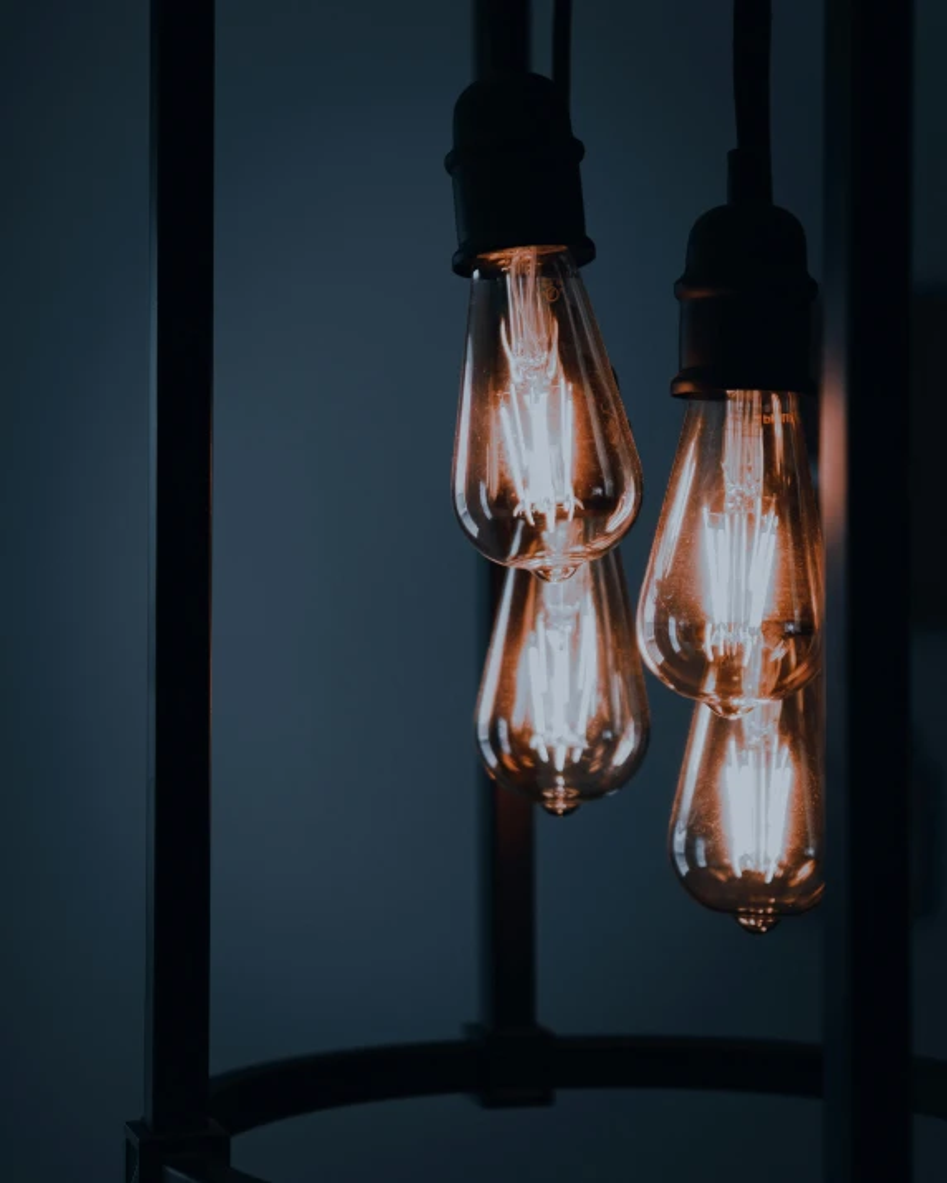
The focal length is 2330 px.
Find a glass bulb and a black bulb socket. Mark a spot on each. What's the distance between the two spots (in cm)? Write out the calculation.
Glass bulb: at (540, 419), depth ≈ 80.2 cm
Black bulb socket: at (744, 296), depth ≈ 80.0 cm
Difference across the image ≈ 8.2 cm
Depth difference = 80.2 - 80.0 = 0.2 cm
Distance = sqrt(difference across the image^2 + depth difference^2) = sqrt(8.2^2 + 0.2^2) = 8.2 cm
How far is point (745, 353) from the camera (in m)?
0.801
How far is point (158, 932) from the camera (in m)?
0.767
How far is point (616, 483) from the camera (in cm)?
78.6
